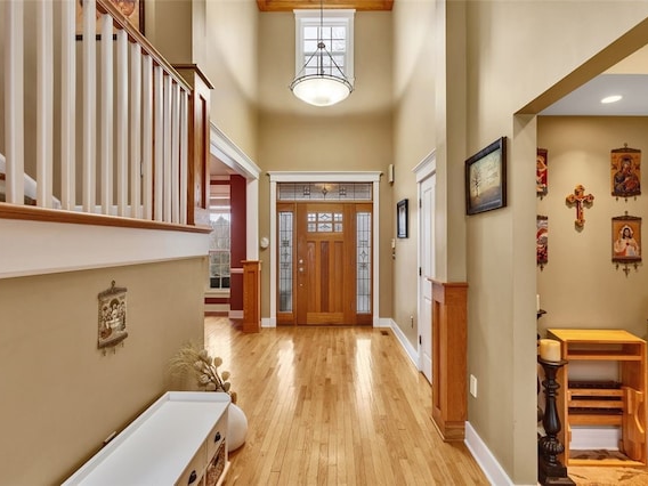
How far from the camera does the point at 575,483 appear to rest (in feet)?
6.81

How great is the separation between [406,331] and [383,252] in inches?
62.7

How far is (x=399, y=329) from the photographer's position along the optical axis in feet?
16.3

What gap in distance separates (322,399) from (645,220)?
9.81 feet

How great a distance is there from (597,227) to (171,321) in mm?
3121

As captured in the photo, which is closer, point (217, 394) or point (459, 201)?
point (217, 394)

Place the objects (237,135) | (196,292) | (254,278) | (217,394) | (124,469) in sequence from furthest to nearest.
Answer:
(254,278) > (237,135) > (196,292) > (217,394) > (124,469)

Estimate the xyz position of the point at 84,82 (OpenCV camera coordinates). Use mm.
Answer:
(-924, -621, 1327)

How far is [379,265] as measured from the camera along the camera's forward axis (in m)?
5.71

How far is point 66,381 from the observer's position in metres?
1.22

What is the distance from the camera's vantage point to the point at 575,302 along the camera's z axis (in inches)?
99.6

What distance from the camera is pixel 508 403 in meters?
1.82

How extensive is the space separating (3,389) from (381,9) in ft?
21.9

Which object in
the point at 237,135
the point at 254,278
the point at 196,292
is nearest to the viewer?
the point at 196,292

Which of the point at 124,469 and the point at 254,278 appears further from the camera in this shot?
the point at 254,278

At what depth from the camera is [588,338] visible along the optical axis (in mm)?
2312

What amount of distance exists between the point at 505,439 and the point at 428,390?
4.50ft

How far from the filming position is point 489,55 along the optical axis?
2075 mm

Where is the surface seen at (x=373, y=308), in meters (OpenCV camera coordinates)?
(0.86, 1.13, 5.72)

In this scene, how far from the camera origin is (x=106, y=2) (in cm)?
141

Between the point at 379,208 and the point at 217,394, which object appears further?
the point at 379,208

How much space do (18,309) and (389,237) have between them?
16.8 feet

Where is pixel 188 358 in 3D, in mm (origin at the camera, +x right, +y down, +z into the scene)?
(-833, 717, 2098)
